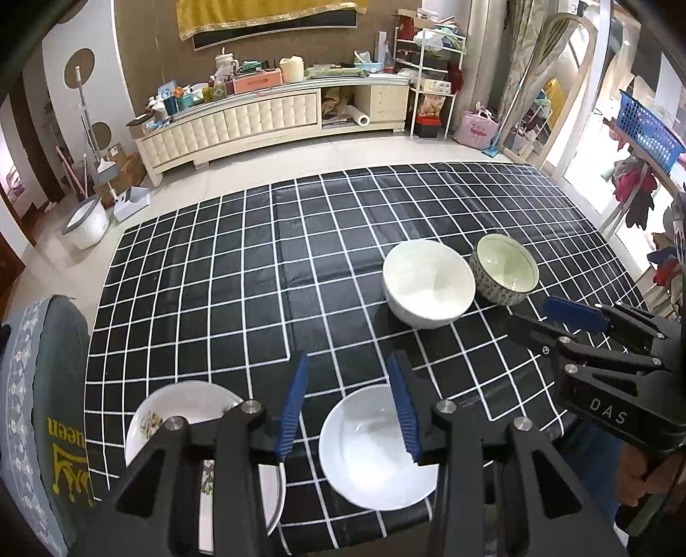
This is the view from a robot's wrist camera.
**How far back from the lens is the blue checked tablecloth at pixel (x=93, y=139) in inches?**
I can't spot any blue checked tablecloth.

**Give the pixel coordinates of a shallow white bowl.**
(x=377, y=446)

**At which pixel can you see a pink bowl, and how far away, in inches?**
This photo doesn't show any pink bowl.

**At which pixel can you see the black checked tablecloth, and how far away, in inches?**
(x=240, y=274), 13.7 inches

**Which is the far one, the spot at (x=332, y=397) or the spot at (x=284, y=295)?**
the spot at (x=284, y=295)

